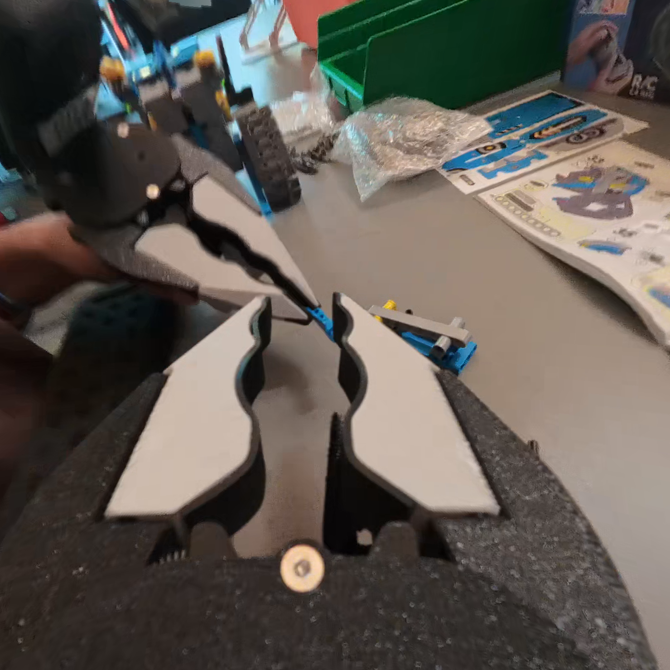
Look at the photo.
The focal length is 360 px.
<question>Is it more than 20 cm from the camera to the sticker sheet at (531, 141)?</question>
<answer>Yes</answer>
<question>Between the assembly at (432, 335) and the green bin at (436, 41), how much farther out is the latter? Measure in centimetres. Digits only.</question>
<answer>16.2</answer>
<question>Which is the closer of the two, the tracked model at (267, 154) or point (271, 288)?</question>
<answer>point (271, 288)</answer>
<question>Which is closer: the crumpled plastic bag at (404, 141), the beam at (319, 319)?</question>
<answer>beam</answer>
<question>What's the distance from my viewpoint to point (107, 431)? Measure in centimetres. Digits only.</question>
<answer>7.4</answer>
<question>How much larger is the depth of point (378, 76) than that of point (652, 429)? Measure in centimetres. Digits only.</question>
<answer>20.8</answer>
<question>please estimate depth for point (499, 94)
Measure in centimetres. Digits only.</question>
<answer>45.5</answer>
